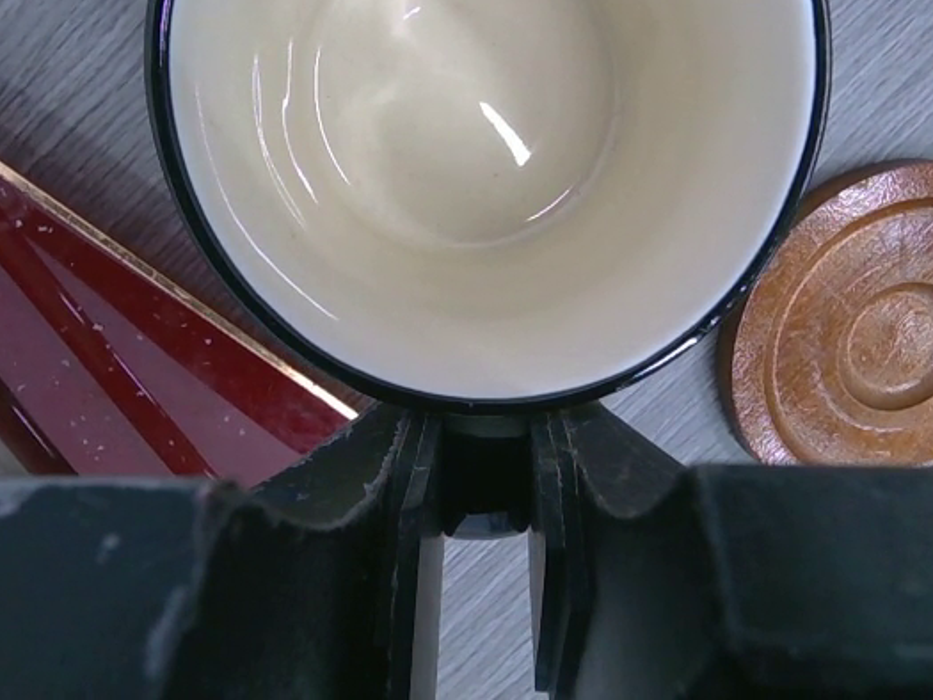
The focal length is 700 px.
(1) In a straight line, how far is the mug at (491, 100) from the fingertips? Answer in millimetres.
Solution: The mug at (491, 100) sits 55 millimetres from the gripper's fingertips.
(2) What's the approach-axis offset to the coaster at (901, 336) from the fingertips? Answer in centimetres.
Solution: Moving straight along its axis, the tool tip reaches the level of the coaster at (901, 336) after 3.6 centimetres.
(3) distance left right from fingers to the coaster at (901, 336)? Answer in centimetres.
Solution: For the fingers to line up with the coaster at (901, 336), the hand should shift 12.1 centimetres to the right.
